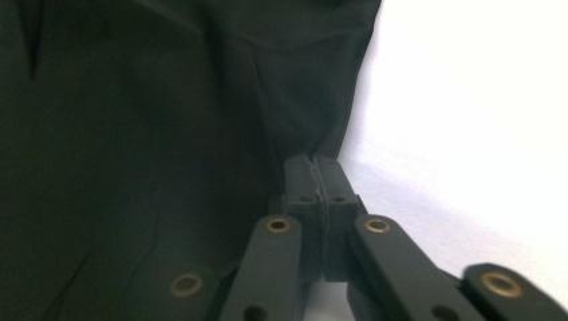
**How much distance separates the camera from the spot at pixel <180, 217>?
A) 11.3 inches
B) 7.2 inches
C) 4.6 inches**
C)

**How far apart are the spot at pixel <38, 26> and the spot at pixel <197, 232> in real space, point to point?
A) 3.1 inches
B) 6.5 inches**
B)

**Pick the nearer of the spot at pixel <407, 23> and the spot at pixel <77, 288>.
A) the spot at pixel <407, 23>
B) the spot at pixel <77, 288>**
B)

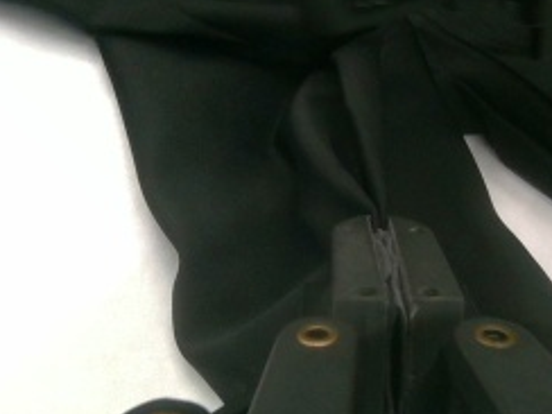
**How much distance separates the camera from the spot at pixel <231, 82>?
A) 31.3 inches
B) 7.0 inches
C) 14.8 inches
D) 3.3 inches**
B)

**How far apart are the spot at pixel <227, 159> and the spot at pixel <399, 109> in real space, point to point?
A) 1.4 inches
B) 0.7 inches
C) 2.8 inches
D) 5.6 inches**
C)

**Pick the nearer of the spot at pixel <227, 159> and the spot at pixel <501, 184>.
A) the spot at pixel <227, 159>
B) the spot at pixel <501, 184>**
A)

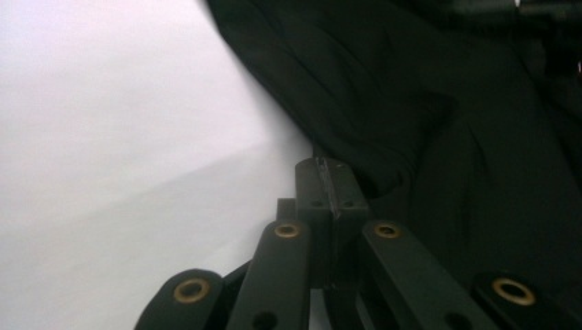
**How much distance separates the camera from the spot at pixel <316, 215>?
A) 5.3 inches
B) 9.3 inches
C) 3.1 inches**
C)

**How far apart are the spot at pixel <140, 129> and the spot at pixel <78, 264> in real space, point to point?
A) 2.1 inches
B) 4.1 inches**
A)

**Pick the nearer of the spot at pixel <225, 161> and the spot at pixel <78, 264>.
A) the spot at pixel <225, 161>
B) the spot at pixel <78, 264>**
B)

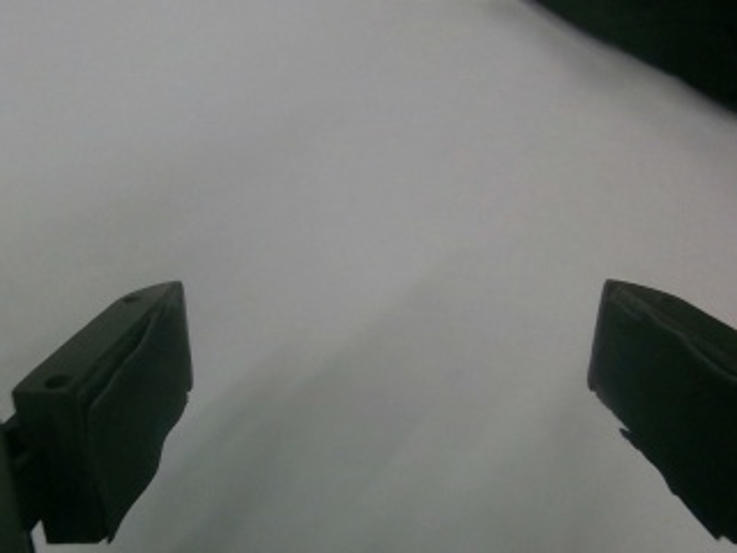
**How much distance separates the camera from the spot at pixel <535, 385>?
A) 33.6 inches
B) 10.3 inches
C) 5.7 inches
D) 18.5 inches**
C)

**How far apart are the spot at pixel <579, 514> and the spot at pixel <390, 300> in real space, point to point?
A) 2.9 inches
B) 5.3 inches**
A)

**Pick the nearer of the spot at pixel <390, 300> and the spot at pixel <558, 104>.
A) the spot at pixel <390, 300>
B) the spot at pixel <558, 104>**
A)

